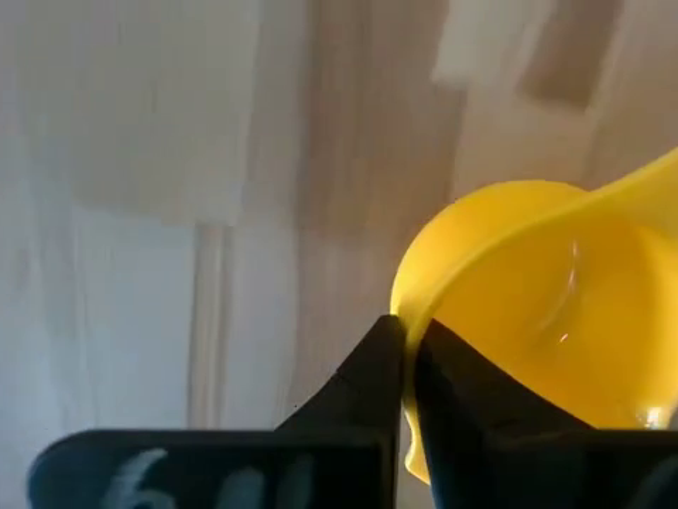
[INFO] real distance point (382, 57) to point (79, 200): 9 centimeters
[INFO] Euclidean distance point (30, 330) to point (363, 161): 11 centimeters
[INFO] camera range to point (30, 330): 14 centimeters
